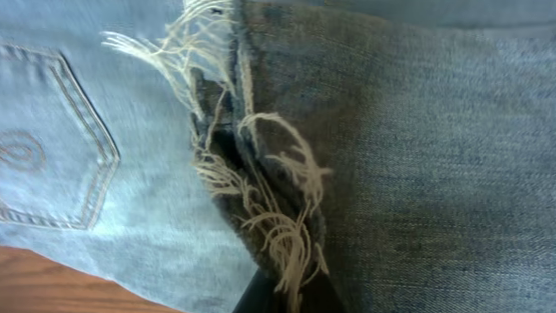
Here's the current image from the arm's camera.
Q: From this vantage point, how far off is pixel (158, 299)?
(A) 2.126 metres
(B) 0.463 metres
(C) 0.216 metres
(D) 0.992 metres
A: (C)
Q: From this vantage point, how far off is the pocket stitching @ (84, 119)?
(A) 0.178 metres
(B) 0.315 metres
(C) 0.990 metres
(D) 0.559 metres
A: (A)
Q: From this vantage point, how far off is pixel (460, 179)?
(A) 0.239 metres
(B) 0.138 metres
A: (B)
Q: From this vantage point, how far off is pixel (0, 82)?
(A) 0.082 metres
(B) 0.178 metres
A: (B)
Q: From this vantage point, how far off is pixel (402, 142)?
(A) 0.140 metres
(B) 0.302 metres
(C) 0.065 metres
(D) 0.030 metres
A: (A)
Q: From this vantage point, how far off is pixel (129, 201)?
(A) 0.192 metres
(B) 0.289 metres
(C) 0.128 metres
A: (A)
